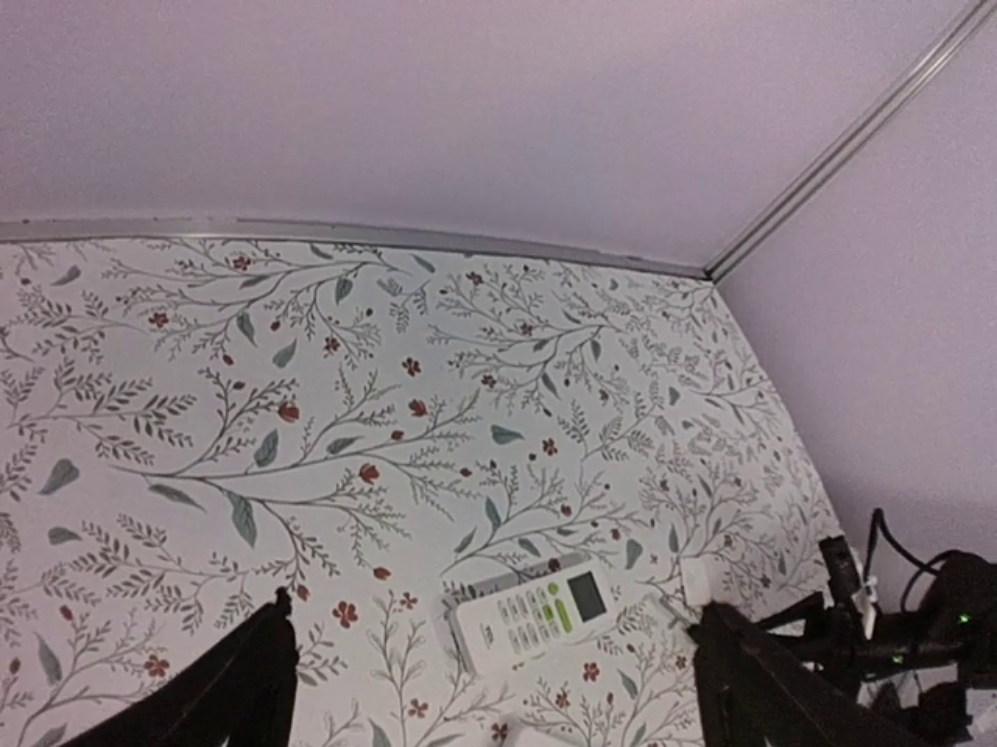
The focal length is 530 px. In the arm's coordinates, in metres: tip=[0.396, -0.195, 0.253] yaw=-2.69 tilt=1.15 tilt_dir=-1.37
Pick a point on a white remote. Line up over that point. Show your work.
White remote: at (503, 629)
Where the gripper would land: (290, 669)
Offset right in the image ≈ 0.139 m
Offset up in the image ≈ 0.042 m
Image right, in the arm's axes = (cos(yaw), sin(yaw)) = (cos(-2.69), sin(-2.69)) = (-0.900, -0.436)
Image up, in the arm's axes = (-sin(yaw), cos(yaw)) = (0.436, -0.900)
Move = offset right · image right + offset up · image up = 0.139 · (-0.900, -0.436) + 0.042 · (0.436, -0.900) = (-0.107, -0.098) m
New position = tip + move = (0.396, -0.195) + (-0.107, -0.098) = (0.289, -0.293) m
Length of the move = √((-0.107)² + (-0.098)²) = 0.145 m
Lined up before moving (within 0.02 m)? 0.145 ≥ 0.02, so no
